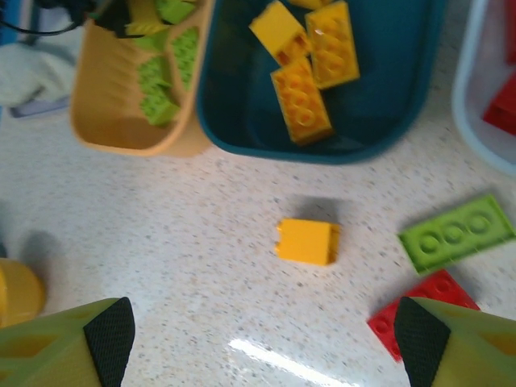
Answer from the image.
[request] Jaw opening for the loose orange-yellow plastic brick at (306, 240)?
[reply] 3.1 cm
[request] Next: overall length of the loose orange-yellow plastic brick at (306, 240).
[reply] 4.5 cm
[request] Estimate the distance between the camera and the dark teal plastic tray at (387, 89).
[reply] 24.5 cm
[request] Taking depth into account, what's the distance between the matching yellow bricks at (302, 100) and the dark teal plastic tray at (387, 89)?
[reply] 6.6 cm
